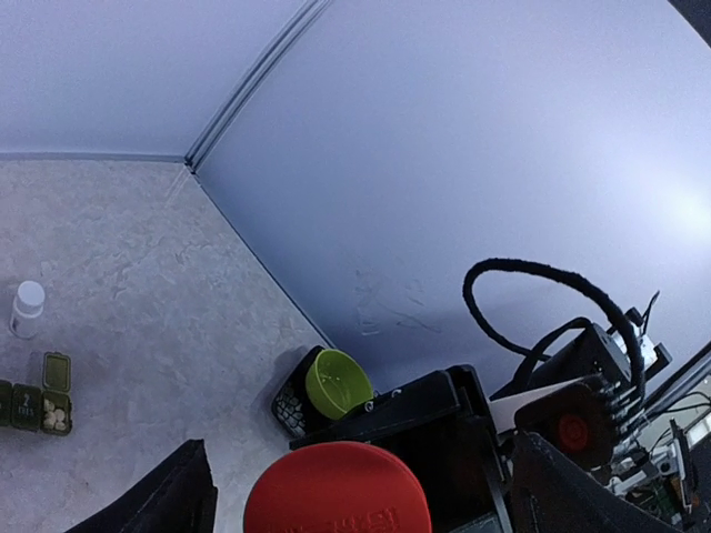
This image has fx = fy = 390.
Need the left-right offset of the small white bottle @ 28,304 wrt the fingertips. Answer: 30.2 centimetres to the left
Going 40 centimetres along the direction the fingers point: short of the small white bottle @ 28,304 still? Answer: Nope
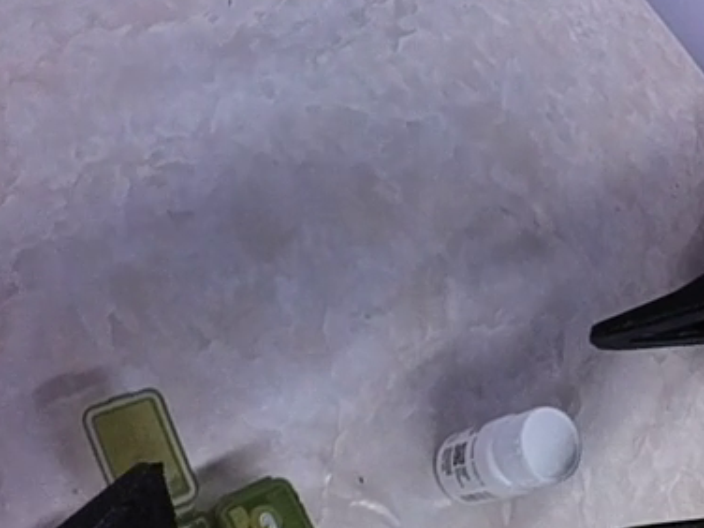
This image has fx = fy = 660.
Need the left-right offset of the white bottle @ 512,455 wrt the fingertips. Answer: 2.3 centimetres to the right
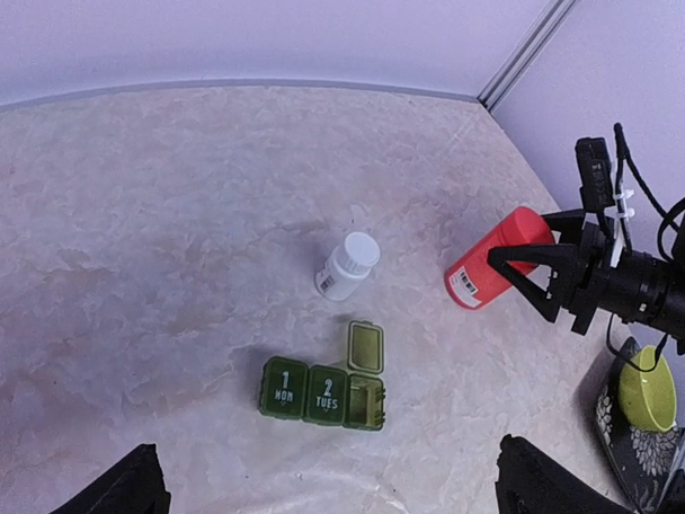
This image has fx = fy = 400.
Need the left-right offset of the small white bottle @ 350,262 wrt the fingertips. Answer: 1.8 centimetres to the right
